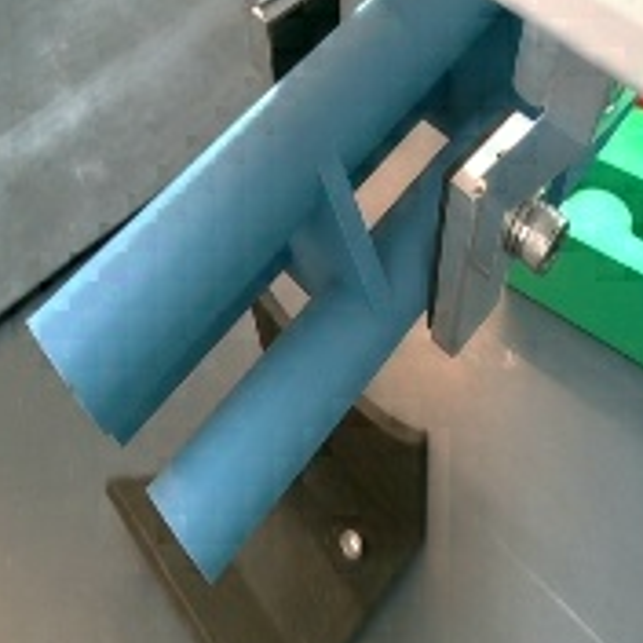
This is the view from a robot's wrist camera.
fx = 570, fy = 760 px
In camera coordinates, the spot at (568, 414) has a depth of three hundred twelve millimetres.
In camera coordinates, the fixture at pixel (290, 575) has a depth of two hundred eighty millimetres.
In camera coordinates, the spot at (531, 476) has a depth of two hundred ninety-six millimetres.
In camera coordinates, the spot at (49, 443) has a depth of three hundred fifty millimetres.
In camera coordinates, the spot at (484, 275) has a depth of one hundred twenty millimetres.
In camera coordinates, the spot at (363, 495) has a depth of two hundred ninety-six millimetres.
The spot at (597, 239) lies at roughly three hundred six millimetres from the camera.
